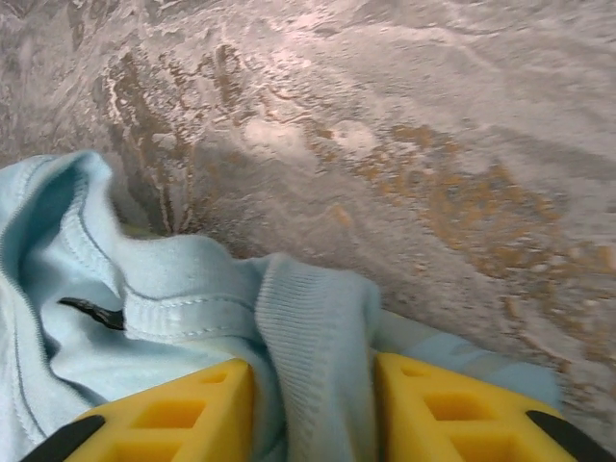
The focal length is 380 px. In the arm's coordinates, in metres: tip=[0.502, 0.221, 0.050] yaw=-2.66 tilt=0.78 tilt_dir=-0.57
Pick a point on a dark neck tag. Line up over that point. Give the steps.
Dark neck tag: pixel (91, 313)
Going straight down, the gripper lands at: (313, 373)
Error right in the picture ≈ -0.079 m
Error up in the picture ≈ 0.015 m
Picture right, in the arm's axes = (cos(yaw), sin(yaw)) = (cos(-2.66), sin(-2.66)) = (-0.886, -0.463)
Picture up, in the arm's axes = (-sin(yaw), cos(yaw)) = (0.463, -0.886)
Move = error right × picture right + error up × picture up = -0.079 × (-0.886, -0.463) + 0.015 × (0.463, -0.886) = (0.077, 0.023) m
New position = tip + move = (0.502, 0.221) + (0.077, 0.023) = (0.579, 0.244) m
Length of the move = √(0.077² + 0.023²) = 0.080 m
Already lined up (within 0.02 m)? 0.080 ≥ 0.02, so no
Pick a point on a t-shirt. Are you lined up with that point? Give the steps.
T-shirt: pixel (145, 326)
Going straight down, the gripper lands at: (313, 373)
Error right in the picture ≈ -0.044 m
Error up in the picture ≈ 0.012 m
Picture right, in the arm's axes = (cos(yaw), sin(yaw)) = (cos(-2.66), sin(-2.66)) = (-0.886, -0.463)
Picture up, in the arm's axes = (-sin(yaw), cos(yaw)) = (0.463, -0.886)
Move = error right × picture right + error up × picture up = -0.044 × (-0.886, -0.463) + 0.012 × (0.463, -0.886) = (0.045, 0.010) m
New position = tip + move = (0.502, 0.221) + (0.045, 0.010) = (0.547, 0.231) m
Length of the move = √(0.045² + 0.010²) = 0.046 m
Lined up (within 0.02 m)? 0.046 ≥ 0.02, so no
